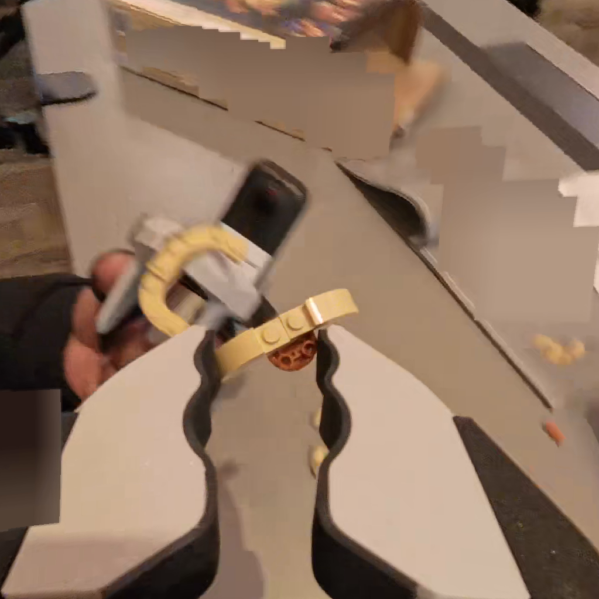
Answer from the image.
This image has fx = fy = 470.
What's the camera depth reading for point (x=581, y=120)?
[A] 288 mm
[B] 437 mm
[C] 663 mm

[C]

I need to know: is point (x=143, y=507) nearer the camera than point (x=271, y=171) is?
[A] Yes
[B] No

[A]

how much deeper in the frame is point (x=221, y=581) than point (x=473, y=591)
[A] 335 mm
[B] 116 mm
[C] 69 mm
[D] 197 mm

[D]

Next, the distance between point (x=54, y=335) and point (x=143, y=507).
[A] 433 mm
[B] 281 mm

[B]

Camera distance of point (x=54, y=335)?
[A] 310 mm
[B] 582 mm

[A]

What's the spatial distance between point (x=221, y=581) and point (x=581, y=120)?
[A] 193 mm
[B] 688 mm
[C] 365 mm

[B]

